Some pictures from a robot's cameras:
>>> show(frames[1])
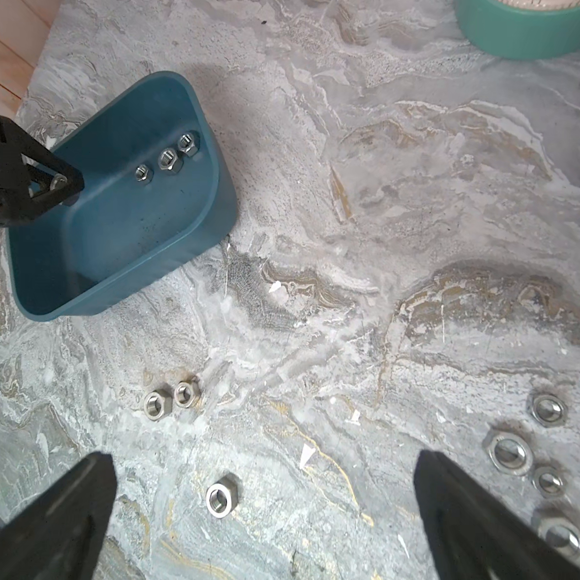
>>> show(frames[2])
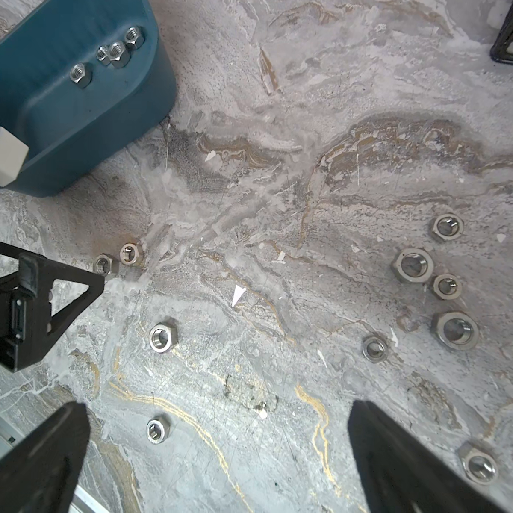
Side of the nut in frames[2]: right.
